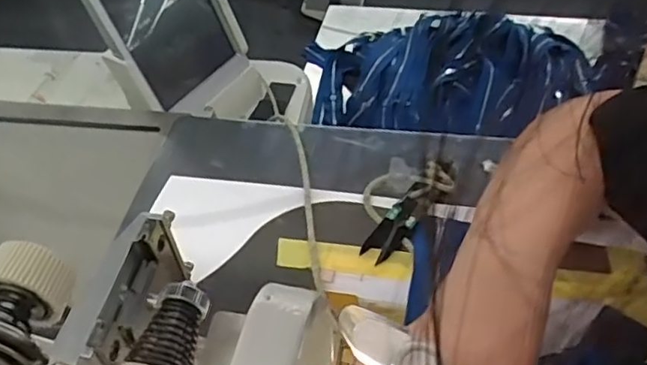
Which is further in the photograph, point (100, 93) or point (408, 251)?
point (100, 93)

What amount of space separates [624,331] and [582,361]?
0.124 feet

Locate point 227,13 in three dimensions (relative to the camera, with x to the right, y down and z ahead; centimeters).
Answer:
(-11.4, -20.0, 69.8)

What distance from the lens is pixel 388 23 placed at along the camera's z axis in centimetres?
110.6

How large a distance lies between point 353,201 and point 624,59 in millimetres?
667

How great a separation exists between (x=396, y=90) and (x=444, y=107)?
71 mm

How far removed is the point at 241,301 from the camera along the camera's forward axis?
0.393 meters

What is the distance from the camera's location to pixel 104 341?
0.268 meters

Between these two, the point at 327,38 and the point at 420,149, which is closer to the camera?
the point at 420,149

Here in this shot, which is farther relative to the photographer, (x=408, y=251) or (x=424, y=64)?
(x=424, y=64)

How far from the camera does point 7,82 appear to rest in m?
0.825

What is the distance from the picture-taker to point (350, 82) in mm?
989

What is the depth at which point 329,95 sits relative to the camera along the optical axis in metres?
0.980

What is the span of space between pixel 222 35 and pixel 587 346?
518 mm

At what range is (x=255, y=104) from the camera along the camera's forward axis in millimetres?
730

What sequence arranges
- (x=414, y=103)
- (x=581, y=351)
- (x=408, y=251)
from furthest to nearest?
1. (x=414, y=103)
2. (x=408, y=251)
3. (x=581, y=351)

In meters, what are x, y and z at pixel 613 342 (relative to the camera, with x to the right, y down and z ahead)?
(0.180, 0.099, 0.369)

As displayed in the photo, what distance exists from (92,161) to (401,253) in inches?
11.20

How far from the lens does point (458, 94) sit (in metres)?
0.830

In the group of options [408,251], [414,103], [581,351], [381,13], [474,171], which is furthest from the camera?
[381,13]

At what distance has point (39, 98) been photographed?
0.781 metres

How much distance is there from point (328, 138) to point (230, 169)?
0.089 metres

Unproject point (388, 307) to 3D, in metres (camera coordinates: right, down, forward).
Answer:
(0.043, 0.083, 0.393)
